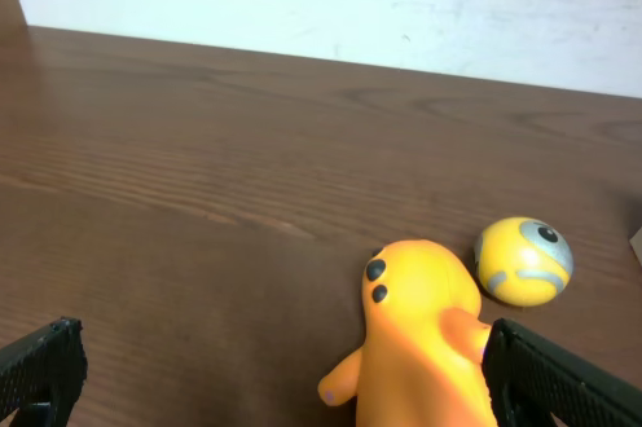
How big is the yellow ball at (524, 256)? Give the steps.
Actual span ≈ 5.6 cm
Opposite edges: (524, 218), (524, 306)
Span in pixels = 306 - 218 = 88 px
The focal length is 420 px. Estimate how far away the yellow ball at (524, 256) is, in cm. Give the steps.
Depth = focal length * actual span / span in pixels = 420 * 5.6 / 88 = 26.7 cm
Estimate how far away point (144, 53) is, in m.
0.594
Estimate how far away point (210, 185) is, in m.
0.374
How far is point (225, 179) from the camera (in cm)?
38.1
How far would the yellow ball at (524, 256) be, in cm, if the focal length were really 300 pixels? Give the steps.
Depth = focal length * actual span / span in pixels = 300 * 5.6 / 88 = 19.1 cm
